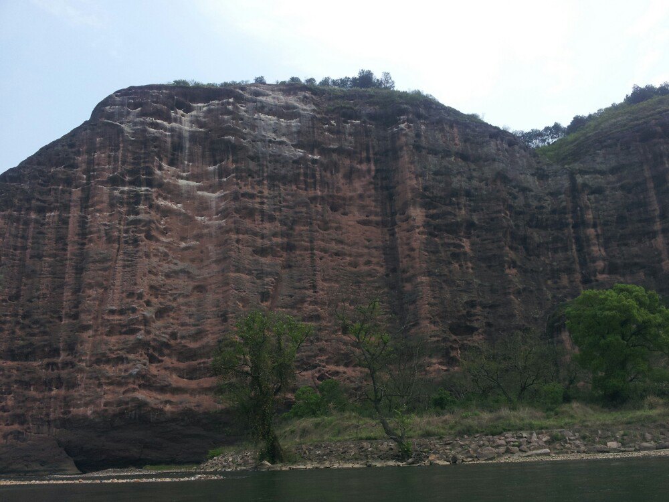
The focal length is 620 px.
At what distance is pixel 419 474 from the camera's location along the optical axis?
21453mm

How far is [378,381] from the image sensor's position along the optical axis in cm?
4250

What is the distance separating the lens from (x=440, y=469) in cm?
2331

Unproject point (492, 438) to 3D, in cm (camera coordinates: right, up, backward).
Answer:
(719, -853, -2805)

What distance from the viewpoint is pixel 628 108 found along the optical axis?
67.6 m

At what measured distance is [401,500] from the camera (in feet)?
45.0

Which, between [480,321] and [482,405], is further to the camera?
[480,321]

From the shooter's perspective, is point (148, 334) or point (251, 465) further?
point (148, 334)

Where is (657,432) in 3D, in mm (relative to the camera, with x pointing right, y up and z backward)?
(13835, -7769, -26391)

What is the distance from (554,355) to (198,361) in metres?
26.7

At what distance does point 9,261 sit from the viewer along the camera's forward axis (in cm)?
5081

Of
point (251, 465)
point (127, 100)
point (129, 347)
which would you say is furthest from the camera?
point (127, 100)

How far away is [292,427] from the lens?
38062 mm

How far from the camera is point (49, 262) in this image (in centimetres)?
5091

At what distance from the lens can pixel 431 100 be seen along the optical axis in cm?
6525

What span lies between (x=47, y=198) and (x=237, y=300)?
19.1 metres

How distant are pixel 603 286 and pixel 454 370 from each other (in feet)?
58.2

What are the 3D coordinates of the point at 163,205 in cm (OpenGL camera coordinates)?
(-1486, 398, -5362)

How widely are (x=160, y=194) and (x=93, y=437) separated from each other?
2068cm

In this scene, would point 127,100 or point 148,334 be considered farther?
point 127,100

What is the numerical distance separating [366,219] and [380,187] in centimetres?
382

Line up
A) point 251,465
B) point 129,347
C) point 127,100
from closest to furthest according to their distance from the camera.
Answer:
1. point 251,465
2. point 129,347
3. point 127,100

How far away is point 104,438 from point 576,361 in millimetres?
32923
